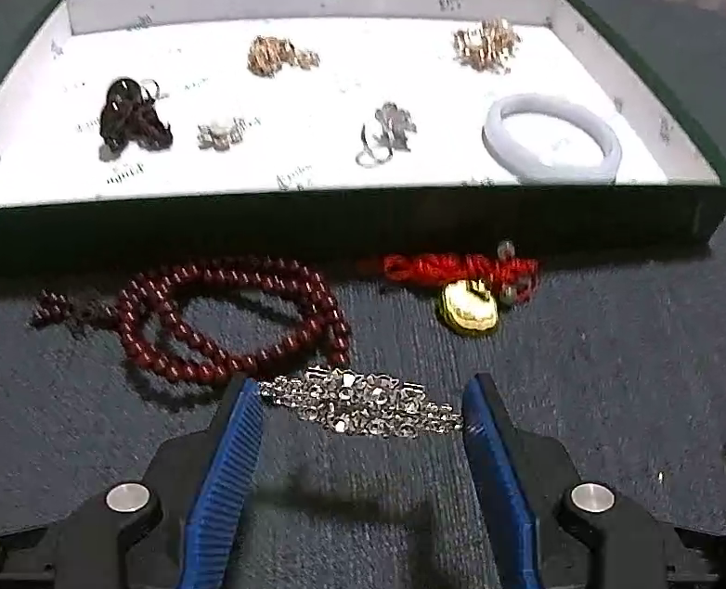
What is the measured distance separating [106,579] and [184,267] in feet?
0.440

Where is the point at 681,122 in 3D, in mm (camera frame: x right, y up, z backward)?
(154, 80, -236)

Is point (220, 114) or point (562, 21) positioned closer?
point (220, 114)

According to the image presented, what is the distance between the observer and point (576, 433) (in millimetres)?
167

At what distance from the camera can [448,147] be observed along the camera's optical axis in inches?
9.85

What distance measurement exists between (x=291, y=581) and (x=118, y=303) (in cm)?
10.1

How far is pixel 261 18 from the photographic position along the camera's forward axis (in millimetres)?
321

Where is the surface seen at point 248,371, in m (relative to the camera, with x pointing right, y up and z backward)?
(-0.033, -0.023, -0.164)

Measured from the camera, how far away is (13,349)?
0.168m

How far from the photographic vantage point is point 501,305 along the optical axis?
19.7 centimetres

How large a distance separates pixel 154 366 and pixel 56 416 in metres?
0.038

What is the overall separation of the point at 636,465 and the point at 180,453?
5.44 inches

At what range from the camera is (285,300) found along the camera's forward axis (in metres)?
0.191

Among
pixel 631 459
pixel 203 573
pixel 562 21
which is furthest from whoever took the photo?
pixel 562 21

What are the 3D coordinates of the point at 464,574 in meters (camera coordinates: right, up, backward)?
(0.027, -0.075, -0.139)

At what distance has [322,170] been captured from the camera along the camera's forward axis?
0.233m

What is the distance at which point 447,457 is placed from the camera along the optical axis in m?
0.160

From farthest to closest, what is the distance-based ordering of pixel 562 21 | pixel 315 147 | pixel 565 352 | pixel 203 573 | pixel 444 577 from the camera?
pixel 562 21, pixel 315 147, pixel 565 352, pixel 444 577, pixel 203 573

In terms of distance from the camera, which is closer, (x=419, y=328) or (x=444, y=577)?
(x=444, y=577)

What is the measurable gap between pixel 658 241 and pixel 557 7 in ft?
0.669

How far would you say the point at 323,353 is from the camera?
17.7 centimetres

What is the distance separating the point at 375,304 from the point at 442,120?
0.383 feet

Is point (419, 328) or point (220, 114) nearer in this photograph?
point (419, 328)
